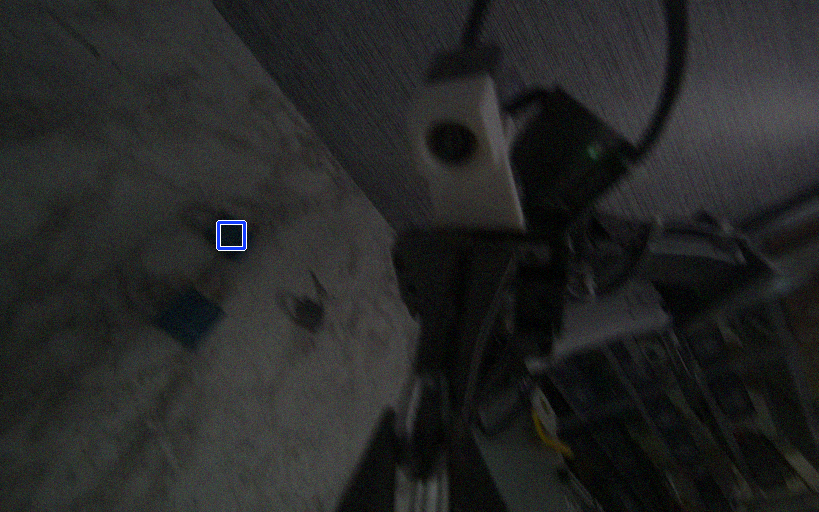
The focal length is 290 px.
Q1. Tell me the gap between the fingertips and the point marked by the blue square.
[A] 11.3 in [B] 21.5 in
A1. [A]

